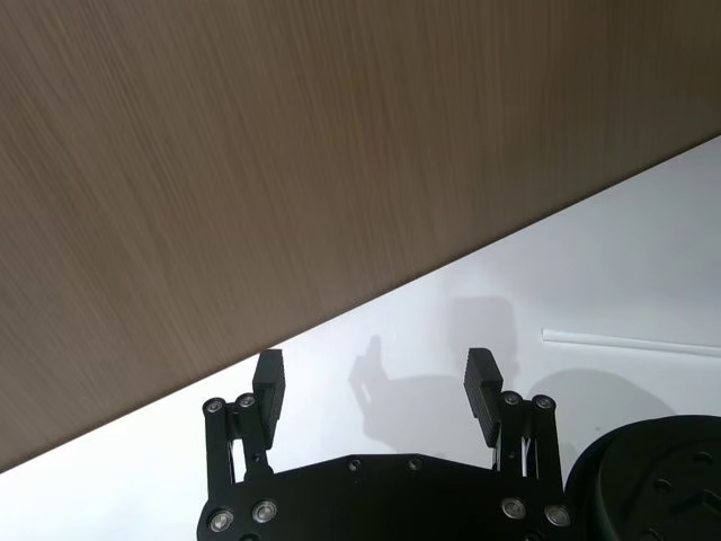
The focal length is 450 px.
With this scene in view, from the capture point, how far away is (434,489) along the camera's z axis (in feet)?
0.369

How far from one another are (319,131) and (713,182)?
45.0 centimetres

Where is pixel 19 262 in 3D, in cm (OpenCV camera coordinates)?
(-22.9, -0.7, 29.6)

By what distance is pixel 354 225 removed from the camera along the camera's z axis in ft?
1.323

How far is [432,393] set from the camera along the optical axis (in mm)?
319

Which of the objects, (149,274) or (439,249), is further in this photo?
(439,249)

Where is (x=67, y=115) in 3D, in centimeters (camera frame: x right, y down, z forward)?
(-18.5, -9.9, 27.7)

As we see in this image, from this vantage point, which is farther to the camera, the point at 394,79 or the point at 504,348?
the point at 394,79

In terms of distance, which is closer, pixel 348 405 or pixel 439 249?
pixel 348 405

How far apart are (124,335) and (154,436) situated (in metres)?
0.084

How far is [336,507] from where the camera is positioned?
109 mm

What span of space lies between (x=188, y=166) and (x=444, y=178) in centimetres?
23.2

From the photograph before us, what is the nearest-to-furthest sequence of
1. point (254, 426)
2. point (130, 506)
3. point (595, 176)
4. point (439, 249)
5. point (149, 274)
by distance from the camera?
point (254, 426)
point (130, 506)
point (149, 274)
point (439, 249)
point (595, 176)

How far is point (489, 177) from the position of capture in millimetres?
450

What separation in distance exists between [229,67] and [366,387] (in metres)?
0.253

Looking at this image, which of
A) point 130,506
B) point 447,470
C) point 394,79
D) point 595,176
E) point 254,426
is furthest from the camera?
point 595,176

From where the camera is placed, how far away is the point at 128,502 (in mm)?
300

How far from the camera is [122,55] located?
0.912 ft

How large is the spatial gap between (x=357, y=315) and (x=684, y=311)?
266 millimetres

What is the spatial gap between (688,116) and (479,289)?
39.2 centimetres

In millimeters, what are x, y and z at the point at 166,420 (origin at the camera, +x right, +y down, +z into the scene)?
(-158, 121, 360)

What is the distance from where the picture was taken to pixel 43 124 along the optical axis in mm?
274

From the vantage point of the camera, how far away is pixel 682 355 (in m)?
0.298
